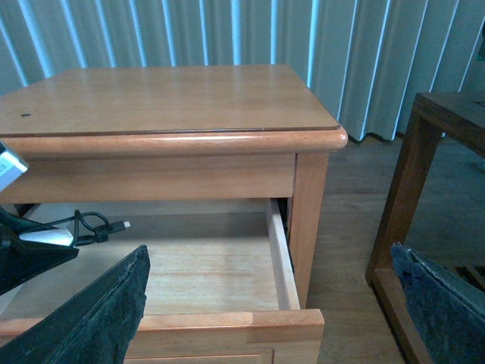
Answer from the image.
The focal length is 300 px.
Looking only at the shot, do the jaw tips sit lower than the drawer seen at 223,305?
no
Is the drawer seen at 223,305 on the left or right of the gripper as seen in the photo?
left
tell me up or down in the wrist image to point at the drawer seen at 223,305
down
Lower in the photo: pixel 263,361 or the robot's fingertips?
pixel 263,361
